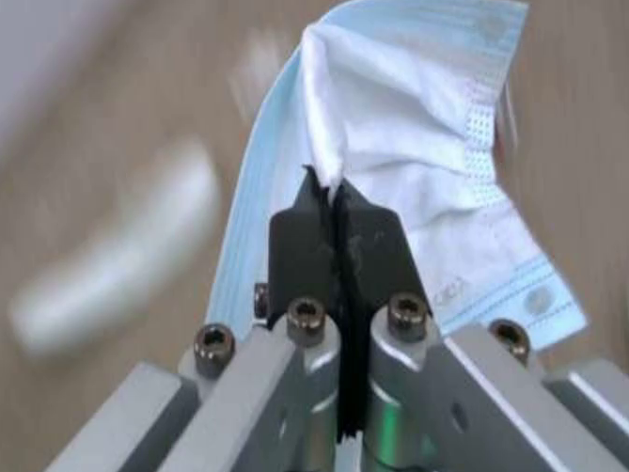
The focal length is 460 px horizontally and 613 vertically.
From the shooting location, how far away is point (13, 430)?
44.2 cm

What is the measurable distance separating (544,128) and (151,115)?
0.542 metres

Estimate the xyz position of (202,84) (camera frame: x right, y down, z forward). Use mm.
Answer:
(-179, -182, 714)

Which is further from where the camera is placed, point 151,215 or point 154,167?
point 154,167

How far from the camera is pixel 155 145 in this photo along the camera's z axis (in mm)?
653

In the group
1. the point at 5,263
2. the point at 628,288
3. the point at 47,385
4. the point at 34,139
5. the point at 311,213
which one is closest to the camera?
the point at 311,213

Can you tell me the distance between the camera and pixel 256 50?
0.701m

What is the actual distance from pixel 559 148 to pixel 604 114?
0.198 feet

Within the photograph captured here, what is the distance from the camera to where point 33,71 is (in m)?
0.813

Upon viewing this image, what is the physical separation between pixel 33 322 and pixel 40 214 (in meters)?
0.201

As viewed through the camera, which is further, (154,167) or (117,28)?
(117,28)

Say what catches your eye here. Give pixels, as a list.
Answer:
- crumpled blue-and-white face mask (416, 145)

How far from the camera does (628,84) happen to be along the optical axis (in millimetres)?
508

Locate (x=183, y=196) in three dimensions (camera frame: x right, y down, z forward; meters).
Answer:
(-0.156, -0.036, 0.536)

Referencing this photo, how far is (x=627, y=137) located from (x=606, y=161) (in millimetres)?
34

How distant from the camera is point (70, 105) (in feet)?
2.583

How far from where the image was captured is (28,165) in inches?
27.92

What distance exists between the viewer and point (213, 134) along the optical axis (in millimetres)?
634
